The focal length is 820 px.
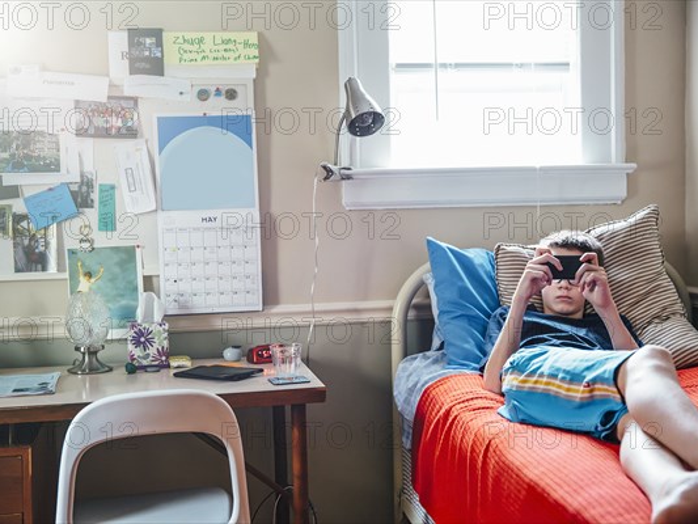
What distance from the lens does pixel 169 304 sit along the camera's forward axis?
2461mm

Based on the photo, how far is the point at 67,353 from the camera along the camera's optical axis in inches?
95.1

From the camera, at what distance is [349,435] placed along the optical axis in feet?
8.48

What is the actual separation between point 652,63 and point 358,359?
1371 millimetres

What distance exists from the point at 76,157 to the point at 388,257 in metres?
0.98

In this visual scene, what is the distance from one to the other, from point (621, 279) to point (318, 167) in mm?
959

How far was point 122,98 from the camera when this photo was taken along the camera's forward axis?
7.94 ft

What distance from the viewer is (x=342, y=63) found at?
254cm

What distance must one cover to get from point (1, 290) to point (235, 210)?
0.71 metres

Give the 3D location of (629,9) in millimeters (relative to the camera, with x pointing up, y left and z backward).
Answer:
(825, -917, -2693)

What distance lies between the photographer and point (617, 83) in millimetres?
2665

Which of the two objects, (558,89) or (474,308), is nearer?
(474,308)

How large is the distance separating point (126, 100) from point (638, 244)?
1.56m

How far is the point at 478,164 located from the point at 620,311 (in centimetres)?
65

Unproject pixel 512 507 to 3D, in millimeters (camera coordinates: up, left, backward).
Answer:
(-450, -300, -1509)

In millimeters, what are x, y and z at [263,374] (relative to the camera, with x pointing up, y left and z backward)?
(-293, 223, -2156)

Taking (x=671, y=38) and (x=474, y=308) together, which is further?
(x=671, y=38)

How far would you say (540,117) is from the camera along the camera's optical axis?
269cm

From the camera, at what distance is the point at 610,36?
267 cm

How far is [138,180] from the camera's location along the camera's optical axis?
2434mm
